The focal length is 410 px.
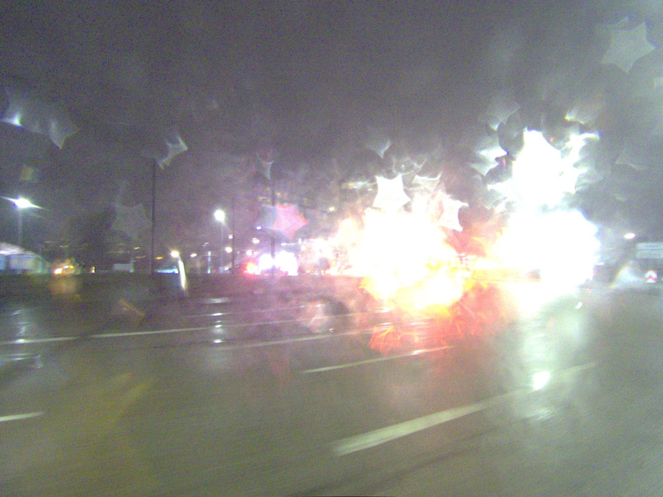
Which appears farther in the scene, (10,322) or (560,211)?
(560,211)

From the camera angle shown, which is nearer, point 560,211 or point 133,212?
point 560,211

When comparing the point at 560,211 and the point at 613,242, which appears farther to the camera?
the point at 560,211

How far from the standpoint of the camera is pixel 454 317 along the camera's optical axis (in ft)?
33.6

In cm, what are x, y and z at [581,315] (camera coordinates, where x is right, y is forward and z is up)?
(693, 1094, -178)

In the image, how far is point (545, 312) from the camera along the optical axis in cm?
1158

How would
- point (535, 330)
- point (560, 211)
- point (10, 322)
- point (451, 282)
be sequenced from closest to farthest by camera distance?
1. point (535, 330)
2. point (10, 322)
3. point (451, 282)
4. point (560, 211)

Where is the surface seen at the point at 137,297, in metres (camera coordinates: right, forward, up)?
(-6.52, 14.12, -1.61)

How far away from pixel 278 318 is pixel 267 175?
72.0 feet

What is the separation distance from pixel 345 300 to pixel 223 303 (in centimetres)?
403

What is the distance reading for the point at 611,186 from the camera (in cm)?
2649

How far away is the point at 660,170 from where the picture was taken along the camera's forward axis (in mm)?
24787

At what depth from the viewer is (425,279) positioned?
31.7 m

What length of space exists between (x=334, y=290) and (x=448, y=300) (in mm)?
4986

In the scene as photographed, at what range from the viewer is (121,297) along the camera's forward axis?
47.5ft

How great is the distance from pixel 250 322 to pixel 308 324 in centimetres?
136

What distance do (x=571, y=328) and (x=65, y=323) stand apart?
11031 millimetres

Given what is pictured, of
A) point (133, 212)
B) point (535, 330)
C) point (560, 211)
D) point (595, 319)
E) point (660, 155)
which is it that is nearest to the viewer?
point (535, 330)

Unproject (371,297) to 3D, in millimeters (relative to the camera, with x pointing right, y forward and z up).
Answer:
(1473, 14629, -1707)

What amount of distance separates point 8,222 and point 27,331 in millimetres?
82348

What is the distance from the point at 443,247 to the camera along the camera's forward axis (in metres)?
60.2

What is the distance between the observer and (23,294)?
15170 mm

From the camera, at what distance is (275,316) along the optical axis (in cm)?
1015
